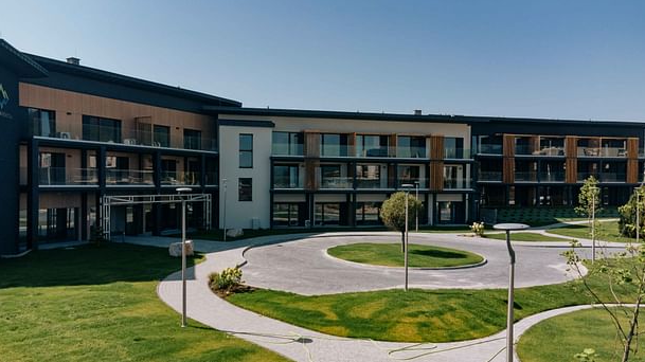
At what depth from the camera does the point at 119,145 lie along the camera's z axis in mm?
29624

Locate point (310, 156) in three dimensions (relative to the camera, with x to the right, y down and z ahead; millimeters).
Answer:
(-1056, -2259, 38185)

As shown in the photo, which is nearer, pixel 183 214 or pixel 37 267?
pixel 183 214

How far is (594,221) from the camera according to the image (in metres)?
17.6

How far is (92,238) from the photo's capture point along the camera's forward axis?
27.4m

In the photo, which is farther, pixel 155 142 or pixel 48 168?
pixel 155 142

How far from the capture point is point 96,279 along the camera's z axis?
17519mm

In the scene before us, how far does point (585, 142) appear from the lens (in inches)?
1943

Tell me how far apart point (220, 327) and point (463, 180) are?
112 feet

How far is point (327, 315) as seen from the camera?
45.1ft

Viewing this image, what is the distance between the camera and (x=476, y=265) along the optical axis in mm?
22506

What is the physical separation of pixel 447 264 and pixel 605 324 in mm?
8634

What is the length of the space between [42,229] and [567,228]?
144 feet

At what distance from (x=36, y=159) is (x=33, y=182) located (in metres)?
1.41

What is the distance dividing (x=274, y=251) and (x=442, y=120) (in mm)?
24110

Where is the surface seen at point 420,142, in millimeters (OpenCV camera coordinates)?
(9860, -3870, 42090)

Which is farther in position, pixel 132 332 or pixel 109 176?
pixel 109 176

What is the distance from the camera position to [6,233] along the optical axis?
911 inches

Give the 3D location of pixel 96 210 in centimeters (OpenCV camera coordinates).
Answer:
(-1569, 202, 2931)

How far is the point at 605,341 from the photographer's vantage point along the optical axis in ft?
41.2

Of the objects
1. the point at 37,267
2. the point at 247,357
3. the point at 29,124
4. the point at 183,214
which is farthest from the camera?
the point at 29,124

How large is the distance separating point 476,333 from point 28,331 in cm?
1284

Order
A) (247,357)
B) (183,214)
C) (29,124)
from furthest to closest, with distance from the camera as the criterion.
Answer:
(29,124)
(183,214)
(247,357)
